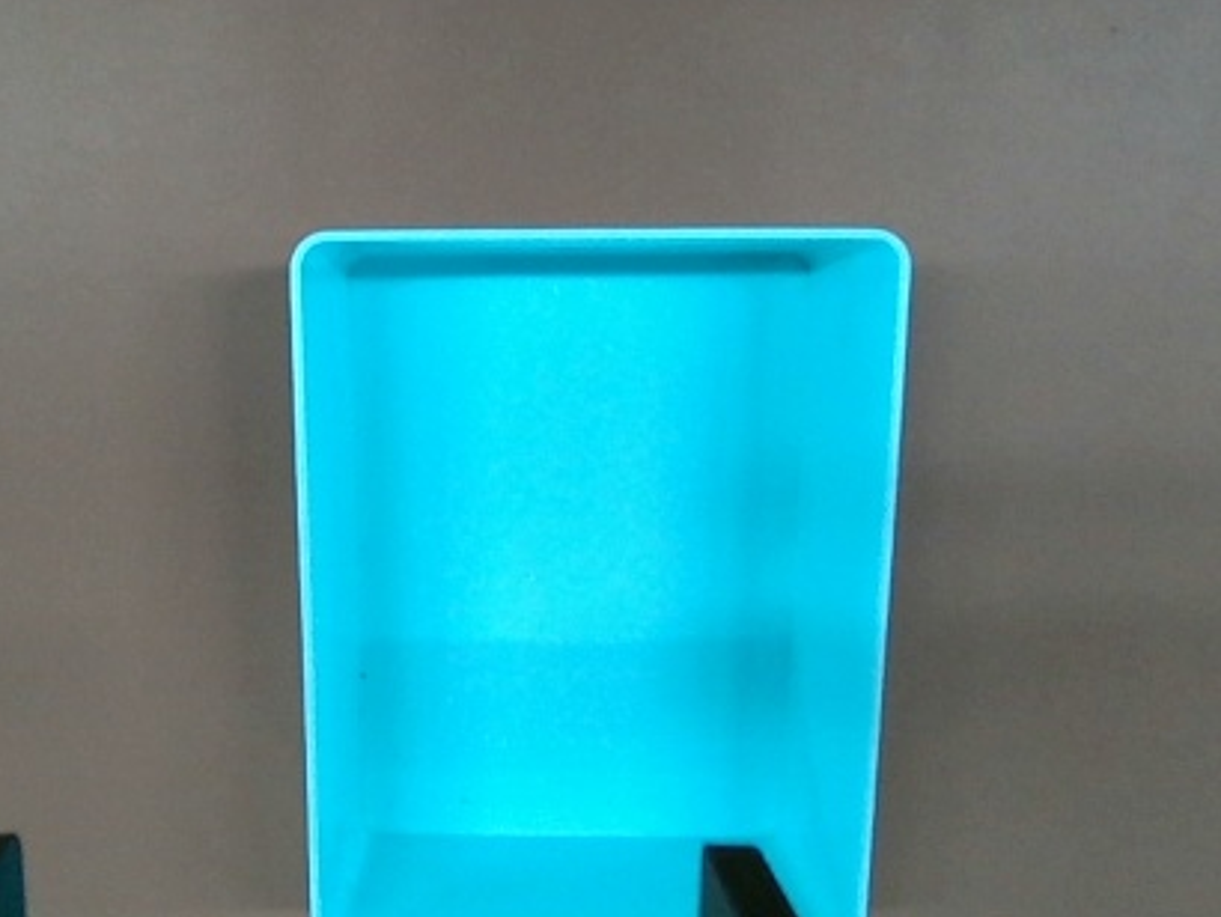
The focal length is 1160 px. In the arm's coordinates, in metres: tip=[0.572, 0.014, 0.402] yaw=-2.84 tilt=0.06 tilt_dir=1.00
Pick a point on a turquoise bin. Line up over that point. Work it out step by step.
Turquoise bin: pixel (597, 457)
Where the gripper would land: (454, 445)
Error right in the image ≈ 0.068 m
Error up in the image ≈ -0.007 m
Image right, in the arm's axes = (cos(yaw), sin(yaw)) = (cos(-2.84), sin(-2.84)) = (-0.955, -0.297)
Image up, in the arm's axes = (-sin(yaw), cos(yaw)) = (0.297, -0.955)
Move = error right * image right + error up * image up = 0.068 * (-0.955, -0.297) + (-0.007) * (0.297, -0.955) = (-0.067, -0.014) m
New position = tip + move = (0.572, 0.014) + (-0.067, -0.014) = (0.505, 0.000) m
Distance to move = sqrt((-0.067)^2 + (-0.014)^2) = 0.068 m
Lined up already (within 0.02 m)? 0.068 >= 0.02, so no
